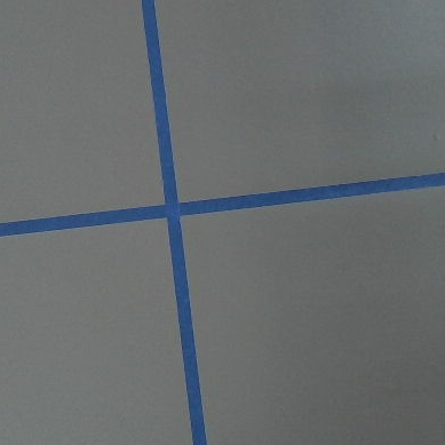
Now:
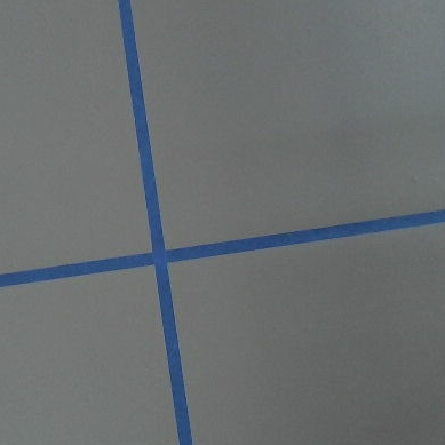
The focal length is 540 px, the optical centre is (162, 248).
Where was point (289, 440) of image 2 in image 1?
[300, 400]
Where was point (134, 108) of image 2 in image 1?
[149, 55]
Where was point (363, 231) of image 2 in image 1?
[382, 189]
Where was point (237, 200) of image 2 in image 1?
[253, 153]
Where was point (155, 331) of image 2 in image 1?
[165, 285]
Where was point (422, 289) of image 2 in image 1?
[440, 250]
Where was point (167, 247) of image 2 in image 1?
[180, 200]
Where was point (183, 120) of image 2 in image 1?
[200, 69]
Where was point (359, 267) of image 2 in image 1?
[377, 225]
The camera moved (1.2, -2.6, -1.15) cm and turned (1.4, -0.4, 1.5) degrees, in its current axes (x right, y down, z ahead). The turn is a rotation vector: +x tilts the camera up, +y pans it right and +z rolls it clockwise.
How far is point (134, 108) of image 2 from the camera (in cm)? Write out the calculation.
Match in image 1: (149, 55)
Lens distortion: small
Corrected for the turn = (149, 55) rotated by (-1.4, 0.4, -1.5) degrees = (148, 70)
Parallax in y = 70 - 108 = -38 px
Pixels from centre = 70 - 248 = -178 px
Depth = (focal length · move down - pixels from centre · move ahead) / parallax = (540 · (-2.6) - (-178) · (-1.15)) / (-38) = (-1404 - 204.7) / (-38) = -1608.7 / (-38) = 42.3 cm
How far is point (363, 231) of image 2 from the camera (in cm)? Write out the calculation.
Match in image 1: (382, 189)
Lens distortion: small
Corrected for the turn = (382, 189) rotated by (-1.4, 0.4, -1.5) degrees = (384, 196)
Parallax in y = 196 - 231 = -35 px
Pixels from centre = 196 - 248 = -52 px
Depth = (focal length · move down - pixels from centre · move ahead) / parallax = (540 · (-2.6) - (-52) · (-1.15)) / (-35) = (-1404 - 59.8) / (-35) = -1463.8 / (-35) = 41.8 cm
